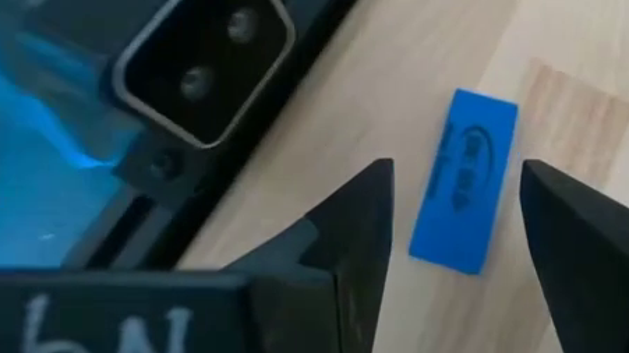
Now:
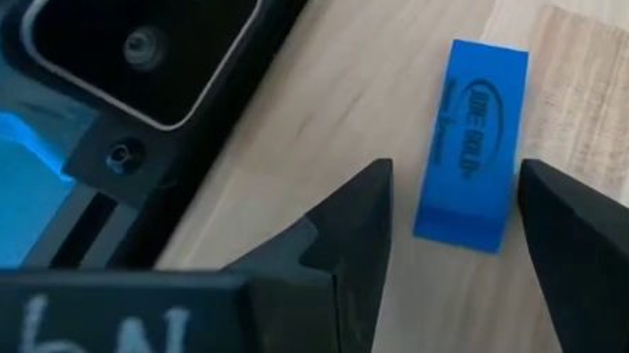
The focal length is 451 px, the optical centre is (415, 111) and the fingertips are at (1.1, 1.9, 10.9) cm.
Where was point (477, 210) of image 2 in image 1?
[465, 236]
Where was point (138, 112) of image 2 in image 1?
[186, 133]
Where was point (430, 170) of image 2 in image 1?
[426, 201]
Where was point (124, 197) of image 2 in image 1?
[163, 200]
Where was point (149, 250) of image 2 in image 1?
[179, 247]
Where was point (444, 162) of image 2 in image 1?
[439, 194]
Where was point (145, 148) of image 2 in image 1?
[183, 159]
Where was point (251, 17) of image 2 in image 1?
[281, 55]
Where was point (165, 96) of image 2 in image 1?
[205, 120]
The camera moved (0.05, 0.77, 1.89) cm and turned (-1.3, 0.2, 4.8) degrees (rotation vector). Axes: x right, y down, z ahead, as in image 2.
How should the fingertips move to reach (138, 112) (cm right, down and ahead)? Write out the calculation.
Same point in image 1: (186, 133)
Lens distortion: small
Without the rotation = (186, 133) rotated by (1.3, -0.2, -4.8) degrees = (187, 142)
Disparity in x = 187 - 138 = 49 px
Pixels from centre = 187 - 415 = -228 px
Depth = (focal length * move right - pixels from centre * move ahead) / disparity = (451 * 0.05 - (-228) * 1.89) / 49 = (22.55 - (-430.92)) / 49 = 453.47 / 49 = 9.3 cm
Right of the camera = (x - centre x) * depth / focal length = (138 - 415) * 9.3 / 451 = -5.7 cm
Down from the camera = (y - centre y) * depth / focal length = (112 - 111) * 9.3 / 451 = 0.0 cm
From the fingertips = (right, down, depth) - fingertips = (-5.7, 0.0, 9.3) - (1.1, 1.9, 10.9) = (-6.8, -1.9, -1.6) cm
Would closing now pinch that exact spot? no
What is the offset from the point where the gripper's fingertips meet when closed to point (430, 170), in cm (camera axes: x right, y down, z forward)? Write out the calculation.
Same point in image 1: (426, 201)
Lens distortion: small
Without the rotation = (426, 201) rotated by (1.3, -0.2, -4.8) degrees = (431, 189)
Disparity in y = 189 - 170 = 19 px
Pixels from centre = 189 - 111 = 78 px
Depth = (focal length * move down - pixels from centre * move ahead) / disparity = (451 * 0.77 - 78 * 1.89) / 19 = (347.27 - 147.42) / 19 = 199.85 / 19 = 10.5 cm
Right of the camera = (x - centre x) * depth / focal length = (430 - 415) * 10.5 / 451 = 0.3 cm
Down from the camera = (y - centre y) * depth / focal length = (170 - 111) * 10.5 / 451 = 1.4 cm
From the fingertips = (right, down, depth) - fingertips = (0.3, 1.4, 10.5) - (1.1, 1.9, 10.9) = (-0.8, -0.5, -0.4) cm
Would closing now pinch that exact spot? yes
